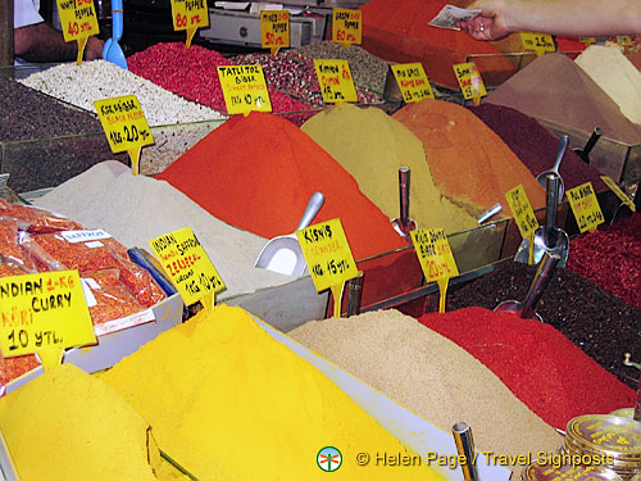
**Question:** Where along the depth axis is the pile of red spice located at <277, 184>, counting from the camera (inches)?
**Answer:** Approx. 87.9 inches

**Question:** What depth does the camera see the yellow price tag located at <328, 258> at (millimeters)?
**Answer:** Approx. 1985 millimeters

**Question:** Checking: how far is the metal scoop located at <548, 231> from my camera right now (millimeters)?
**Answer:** Approx. 2417 millimeters

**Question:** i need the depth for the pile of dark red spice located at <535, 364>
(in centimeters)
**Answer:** Approx. 191.9 centimeters

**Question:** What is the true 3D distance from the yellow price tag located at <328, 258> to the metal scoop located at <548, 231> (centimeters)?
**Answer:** Approx. 63.1 centimeters

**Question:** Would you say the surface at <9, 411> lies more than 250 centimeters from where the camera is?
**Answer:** No

